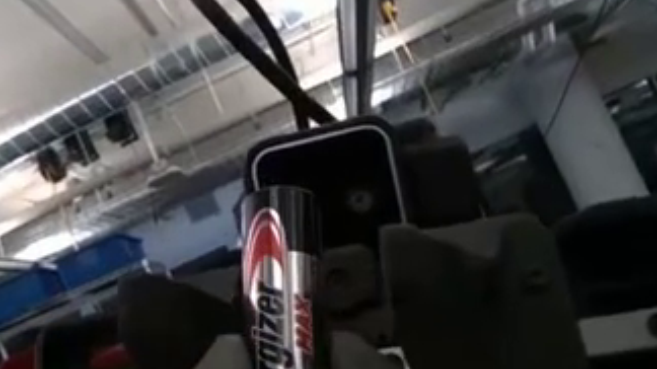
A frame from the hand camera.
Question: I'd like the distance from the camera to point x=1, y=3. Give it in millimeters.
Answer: Estimated at 3091 mm.

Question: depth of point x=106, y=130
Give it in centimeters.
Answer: 437.8 cm or so.

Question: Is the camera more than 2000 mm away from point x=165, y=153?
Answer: Yes.

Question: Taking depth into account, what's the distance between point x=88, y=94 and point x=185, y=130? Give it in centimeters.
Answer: My estimate is 82.6 cm.

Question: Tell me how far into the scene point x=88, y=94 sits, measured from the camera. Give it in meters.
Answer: I'd estimate 3.771 m.

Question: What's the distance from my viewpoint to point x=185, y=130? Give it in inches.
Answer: I'd say 175.3 in.

